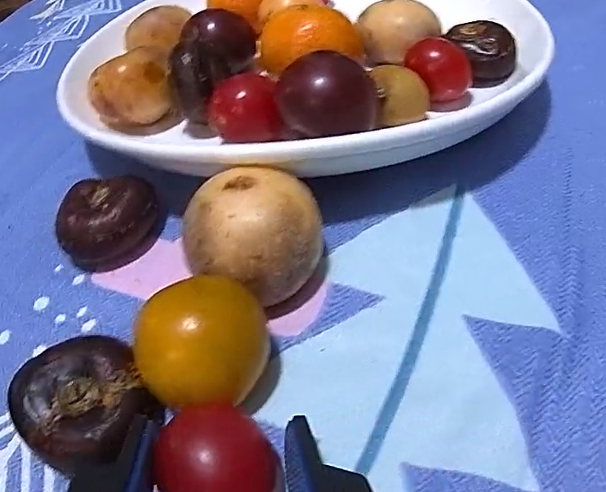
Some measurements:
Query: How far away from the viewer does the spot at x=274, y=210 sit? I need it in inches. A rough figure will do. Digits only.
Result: 6
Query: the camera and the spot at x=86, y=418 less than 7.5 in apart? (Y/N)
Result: Y
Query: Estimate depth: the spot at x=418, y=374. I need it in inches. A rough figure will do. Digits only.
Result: 5
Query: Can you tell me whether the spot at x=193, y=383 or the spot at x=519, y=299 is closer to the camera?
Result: spot at x=193, y=383
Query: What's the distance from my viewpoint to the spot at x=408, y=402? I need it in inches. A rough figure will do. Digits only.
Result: 5
